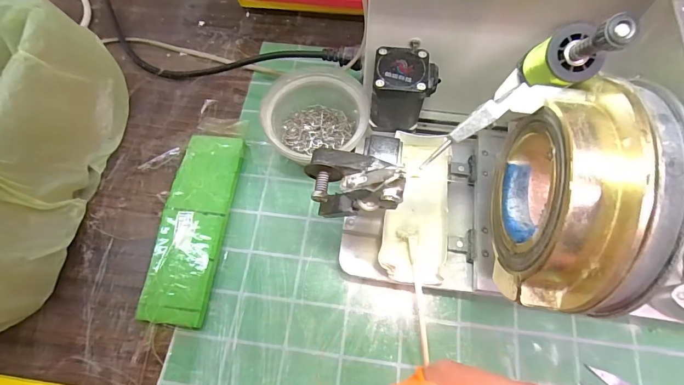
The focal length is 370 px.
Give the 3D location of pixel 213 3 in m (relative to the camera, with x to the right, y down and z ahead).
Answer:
(-0.165, -0.243, 0.469)

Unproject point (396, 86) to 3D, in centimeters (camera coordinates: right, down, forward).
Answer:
(4.1, -7.9, 27.4)

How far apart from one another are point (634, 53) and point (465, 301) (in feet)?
0.709

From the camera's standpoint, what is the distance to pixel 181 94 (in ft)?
1.356

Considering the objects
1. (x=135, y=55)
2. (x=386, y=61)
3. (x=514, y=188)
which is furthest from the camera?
(x=135, y=55)

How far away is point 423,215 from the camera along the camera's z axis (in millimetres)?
319

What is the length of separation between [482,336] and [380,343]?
0.086 meters

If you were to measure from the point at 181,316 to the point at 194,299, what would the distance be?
0.054 feet

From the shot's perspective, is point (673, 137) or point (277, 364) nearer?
point (673, 137)

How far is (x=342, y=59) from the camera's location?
0.360 meters

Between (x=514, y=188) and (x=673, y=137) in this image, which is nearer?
(x=673, y=137)

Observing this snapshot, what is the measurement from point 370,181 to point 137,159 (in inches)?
11.20

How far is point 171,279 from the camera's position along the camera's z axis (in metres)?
0.318

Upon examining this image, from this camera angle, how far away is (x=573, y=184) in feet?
0.505

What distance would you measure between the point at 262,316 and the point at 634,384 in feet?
1.002

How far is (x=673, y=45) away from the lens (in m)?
0.164

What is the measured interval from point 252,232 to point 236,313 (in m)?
0.073

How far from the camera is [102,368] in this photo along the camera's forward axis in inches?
11.93

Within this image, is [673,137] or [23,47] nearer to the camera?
[673,137]

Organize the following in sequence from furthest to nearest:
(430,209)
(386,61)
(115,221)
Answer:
(115,221)
(430,209)
(386,61)

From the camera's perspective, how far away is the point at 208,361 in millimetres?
301

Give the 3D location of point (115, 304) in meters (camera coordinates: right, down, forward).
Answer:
(-0.201, 0.099, 0.325)

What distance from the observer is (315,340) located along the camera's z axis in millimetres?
309
